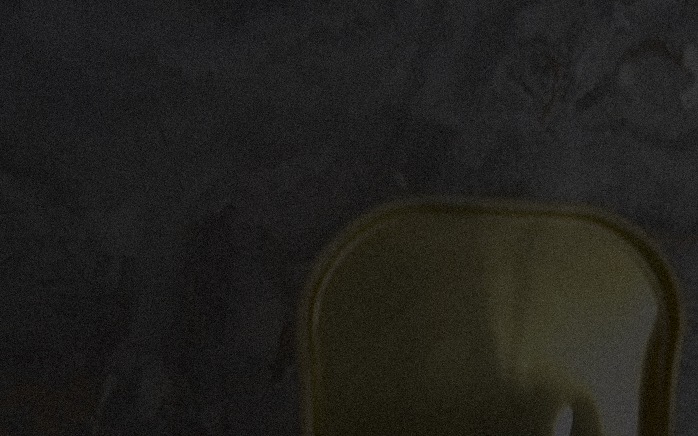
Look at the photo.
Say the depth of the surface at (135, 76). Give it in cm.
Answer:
~13.7cm
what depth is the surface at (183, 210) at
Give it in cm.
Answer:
~13.3cm
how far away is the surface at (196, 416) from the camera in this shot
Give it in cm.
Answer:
~12.9cm
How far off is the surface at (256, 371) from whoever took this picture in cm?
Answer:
~12.9cm
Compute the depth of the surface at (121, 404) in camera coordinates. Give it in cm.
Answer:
~13.0cm
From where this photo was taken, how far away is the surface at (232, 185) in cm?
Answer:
~13.3cm
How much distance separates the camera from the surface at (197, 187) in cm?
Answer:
~13.3cm
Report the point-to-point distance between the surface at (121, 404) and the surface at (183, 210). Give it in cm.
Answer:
~3.9cm
